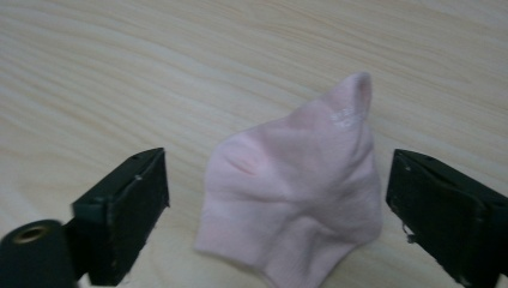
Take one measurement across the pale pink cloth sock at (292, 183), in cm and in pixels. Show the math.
Actual size ≈ 9.3 cm
Edges: (206, 191), (378, 176)
Size in pixels = sqrt((378 - 206)^2 + (191 - 176)^2) = 173 px
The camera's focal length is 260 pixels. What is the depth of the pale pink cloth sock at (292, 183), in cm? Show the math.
Depth = focal length * actual size / size in pixels = 260 * 9.3 / 173 = 14.0 cm
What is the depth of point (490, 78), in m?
0.166
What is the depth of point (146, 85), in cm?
18.3
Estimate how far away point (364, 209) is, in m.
0.132
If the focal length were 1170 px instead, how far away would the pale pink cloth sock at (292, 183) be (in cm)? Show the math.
Depth = focal length * actual size / size in pixels = 1170 * 9.3 / 173 = 62.9 cm
